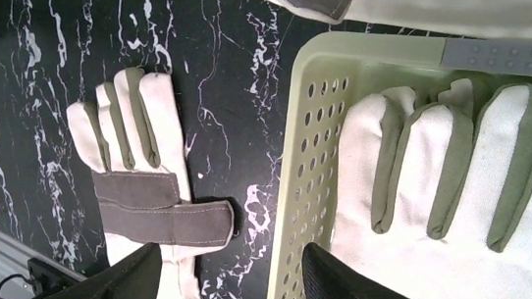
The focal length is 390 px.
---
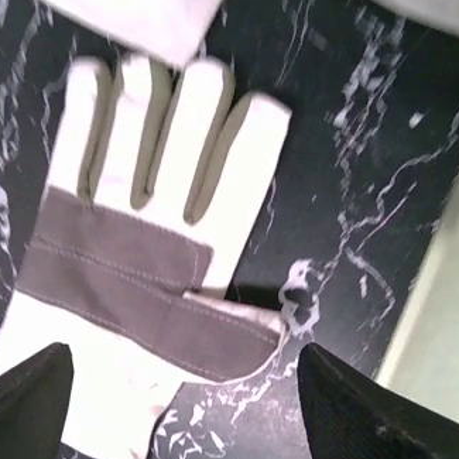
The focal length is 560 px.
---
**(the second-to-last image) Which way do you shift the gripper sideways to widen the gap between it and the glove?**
right

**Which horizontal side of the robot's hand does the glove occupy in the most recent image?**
left

